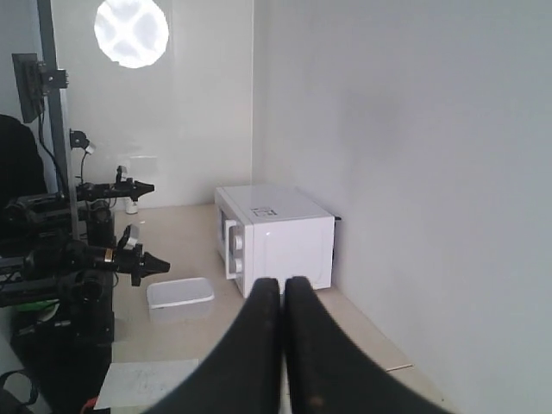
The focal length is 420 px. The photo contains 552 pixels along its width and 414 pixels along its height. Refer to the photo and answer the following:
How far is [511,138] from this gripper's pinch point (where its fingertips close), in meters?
0.717

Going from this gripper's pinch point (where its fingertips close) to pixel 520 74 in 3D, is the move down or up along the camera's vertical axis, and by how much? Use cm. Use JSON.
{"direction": "up", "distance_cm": 21.8}

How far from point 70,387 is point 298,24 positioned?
4.451ft

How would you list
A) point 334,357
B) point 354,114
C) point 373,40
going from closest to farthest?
point 334,357 < point 373,40 < point 354,114

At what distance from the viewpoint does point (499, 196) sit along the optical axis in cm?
74.2

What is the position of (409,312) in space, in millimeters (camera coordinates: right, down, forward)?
(322, 293, 1022)

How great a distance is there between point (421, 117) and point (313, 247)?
1.773 feet

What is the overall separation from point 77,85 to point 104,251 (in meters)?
1.031

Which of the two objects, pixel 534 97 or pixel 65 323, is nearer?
pixel 534 97

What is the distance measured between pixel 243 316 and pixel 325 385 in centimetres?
3.0

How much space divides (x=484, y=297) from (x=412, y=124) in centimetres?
38.4

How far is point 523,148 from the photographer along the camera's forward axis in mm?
692

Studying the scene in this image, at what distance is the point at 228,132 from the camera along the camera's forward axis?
2045 millimetres

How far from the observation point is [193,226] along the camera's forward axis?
185.1 cm

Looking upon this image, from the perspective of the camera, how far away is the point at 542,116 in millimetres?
657

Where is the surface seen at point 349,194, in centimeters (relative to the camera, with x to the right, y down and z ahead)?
(21.9, 1.3, 123.8)

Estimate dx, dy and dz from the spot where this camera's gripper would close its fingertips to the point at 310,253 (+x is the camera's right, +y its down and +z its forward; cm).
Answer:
(10.7, 15.9, 117.7)

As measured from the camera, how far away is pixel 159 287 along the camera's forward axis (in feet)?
4.083

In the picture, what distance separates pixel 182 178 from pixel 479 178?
1.519 metres

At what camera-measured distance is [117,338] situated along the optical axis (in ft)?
3.687

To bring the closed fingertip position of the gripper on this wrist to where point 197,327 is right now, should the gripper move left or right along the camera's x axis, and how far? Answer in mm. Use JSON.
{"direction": "left", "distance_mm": 210}

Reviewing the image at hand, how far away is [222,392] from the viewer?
0.067 metres

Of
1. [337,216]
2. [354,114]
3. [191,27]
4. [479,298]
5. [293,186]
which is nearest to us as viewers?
[479,298]

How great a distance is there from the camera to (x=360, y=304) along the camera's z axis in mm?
1237

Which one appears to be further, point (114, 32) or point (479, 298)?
point (114, 32)

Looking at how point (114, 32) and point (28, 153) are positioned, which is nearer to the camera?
point (114, 32)

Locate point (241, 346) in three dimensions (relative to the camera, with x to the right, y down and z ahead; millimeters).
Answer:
(-6, 30, 82)
